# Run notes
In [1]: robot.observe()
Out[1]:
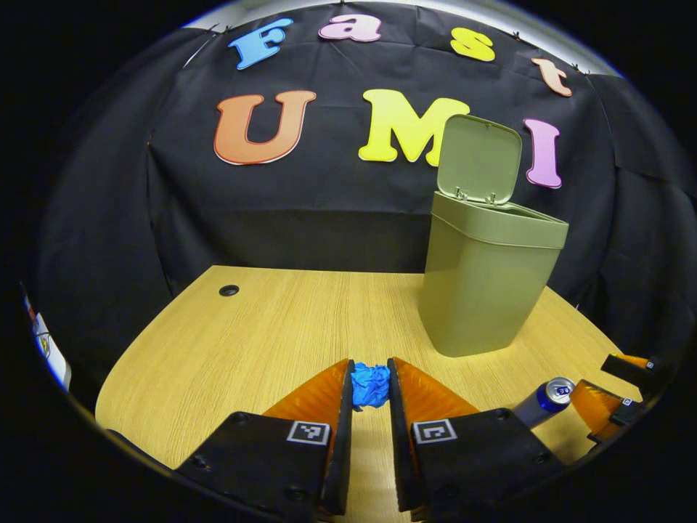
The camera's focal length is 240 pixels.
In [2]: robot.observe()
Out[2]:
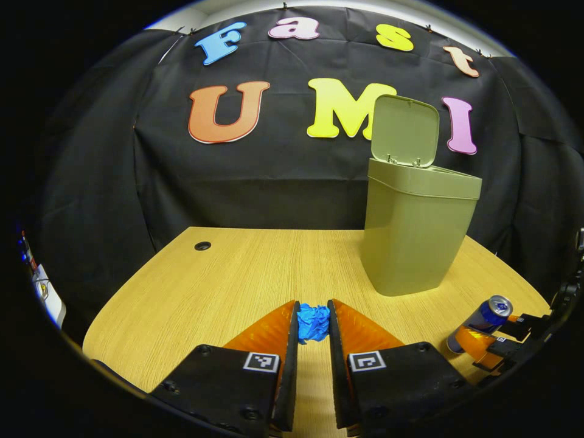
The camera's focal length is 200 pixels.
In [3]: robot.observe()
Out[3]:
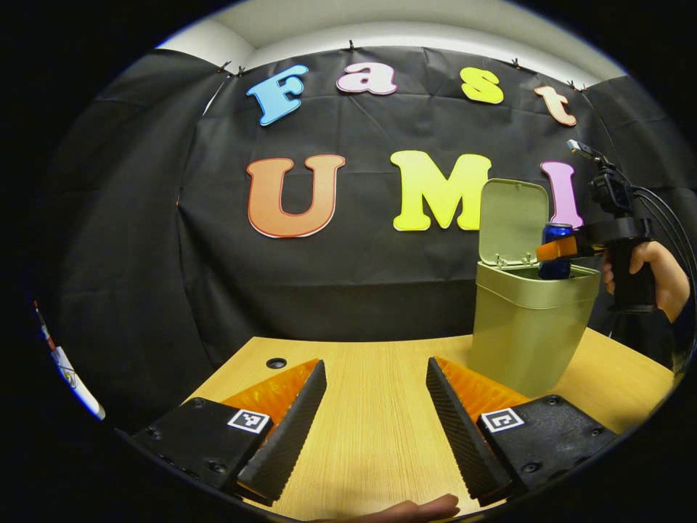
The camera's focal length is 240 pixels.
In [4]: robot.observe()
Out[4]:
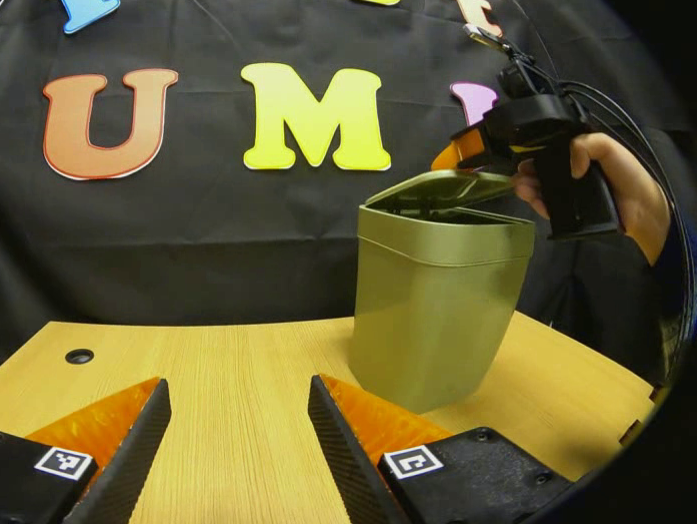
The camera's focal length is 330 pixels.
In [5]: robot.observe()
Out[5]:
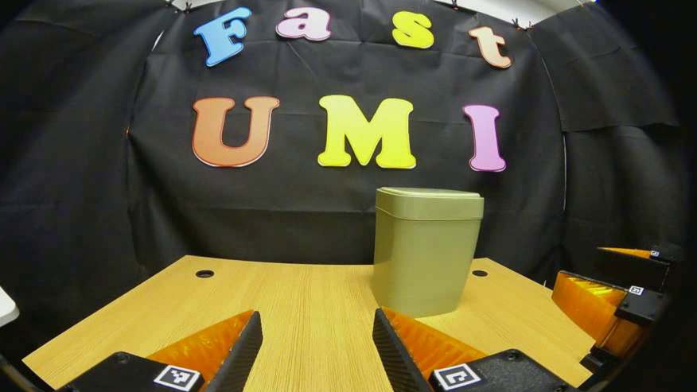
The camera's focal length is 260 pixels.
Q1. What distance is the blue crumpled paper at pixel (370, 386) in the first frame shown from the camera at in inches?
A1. 4.2 in.

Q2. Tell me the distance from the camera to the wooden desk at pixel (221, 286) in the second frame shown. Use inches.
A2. 11.3 in.

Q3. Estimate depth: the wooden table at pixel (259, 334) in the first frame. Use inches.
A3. 11.3 in.

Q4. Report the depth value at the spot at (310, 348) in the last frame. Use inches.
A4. 13.3 in.

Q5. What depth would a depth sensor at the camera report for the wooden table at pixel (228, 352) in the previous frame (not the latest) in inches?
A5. 19.2 in.

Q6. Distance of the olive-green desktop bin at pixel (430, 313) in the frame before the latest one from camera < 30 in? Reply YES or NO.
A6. YES.

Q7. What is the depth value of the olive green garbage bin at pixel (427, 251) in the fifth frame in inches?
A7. 17.2 in.

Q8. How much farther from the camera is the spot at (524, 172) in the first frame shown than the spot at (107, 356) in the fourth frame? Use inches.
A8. 2.5 in.

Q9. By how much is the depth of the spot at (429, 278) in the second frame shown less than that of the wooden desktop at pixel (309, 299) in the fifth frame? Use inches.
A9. 11.6 in.

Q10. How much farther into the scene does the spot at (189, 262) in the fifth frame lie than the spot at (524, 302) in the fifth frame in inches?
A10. 7.4 in.

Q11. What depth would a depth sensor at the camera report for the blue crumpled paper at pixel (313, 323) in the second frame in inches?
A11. 4.1 in.

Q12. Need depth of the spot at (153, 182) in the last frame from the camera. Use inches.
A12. 26.2 in.

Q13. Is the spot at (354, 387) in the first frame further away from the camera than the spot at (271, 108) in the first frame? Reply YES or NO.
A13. NO.

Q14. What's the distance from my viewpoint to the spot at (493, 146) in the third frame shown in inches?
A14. 20.8 in.

